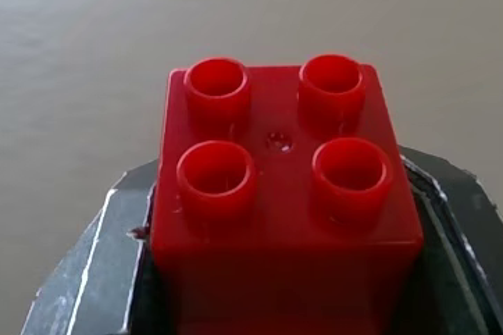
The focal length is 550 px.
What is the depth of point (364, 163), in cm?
6.7
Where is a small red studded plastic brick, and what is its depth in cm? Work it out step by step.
Pixel: (285, 227)
Endpoints: (152, 216), (413, 206)
Size in the image = sqrt((413 - 152)^2 + (216 - 206)^2) = 261 px
Physical size: about 3.2 cm
Depth = focal length * physical size / size in the image = 550 * 3.2 / 261 = 6.7 cm
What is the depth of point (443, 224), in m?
0.07
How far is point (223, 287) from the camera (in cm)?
6.8
